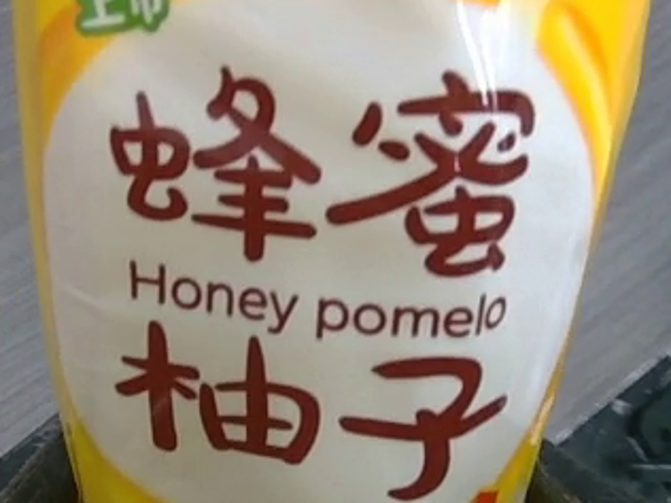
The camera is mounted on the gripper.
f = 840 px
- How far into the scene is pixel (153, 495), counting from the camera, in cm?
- Approximately 8.7cm.
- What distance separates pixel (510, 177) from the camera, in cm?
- Looks like 7.4cm.
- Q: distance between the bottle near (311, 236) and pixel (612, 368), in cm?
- They're about 34.8cm apart.
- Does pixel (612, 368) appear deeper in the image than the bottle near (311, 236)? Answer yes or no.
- Yes
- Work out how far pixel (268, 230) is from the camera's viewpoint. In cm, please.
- Estimated at 7.4cm.
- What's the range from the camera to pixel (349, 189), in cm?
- Roughly 7.2cm from the viewpoint.
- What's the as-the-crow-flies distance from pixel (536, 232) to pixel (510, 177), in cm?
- Just about 0.7cm.
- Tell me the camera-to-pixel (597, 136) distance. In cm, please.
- It's 7.9cm away.
